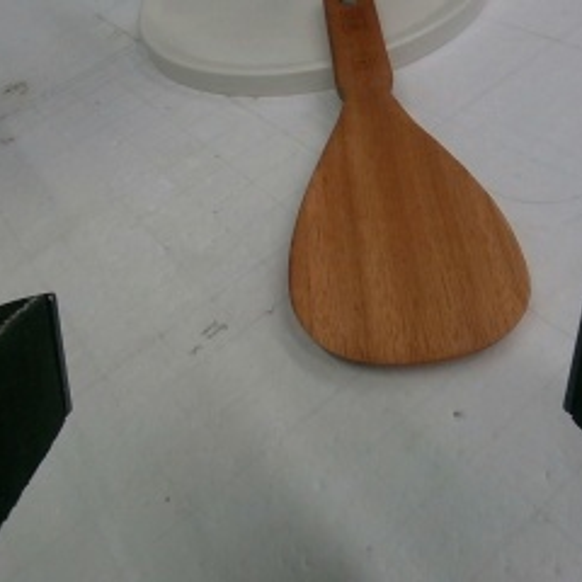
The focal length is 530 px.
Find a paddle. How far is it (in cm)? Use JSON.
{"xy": [408, 267], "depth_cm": 17.2}
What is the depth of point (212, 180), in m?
0.232
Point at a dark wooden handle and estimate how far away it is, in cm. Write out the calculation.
Pixel: (364, 69)
Opposite edges: (333, 50), (383, 42)
Apparent size = sqrt((383 - 333)**2 + (50 - 42)**2) = 51 px
Actual size ~ 2.3 cm
Depth = focal length * actual size / apparent size = 530 * 2.3 / 51 = 23.9 cm
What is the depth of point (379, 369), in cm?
16.2
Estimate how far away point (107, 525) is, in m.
0.150
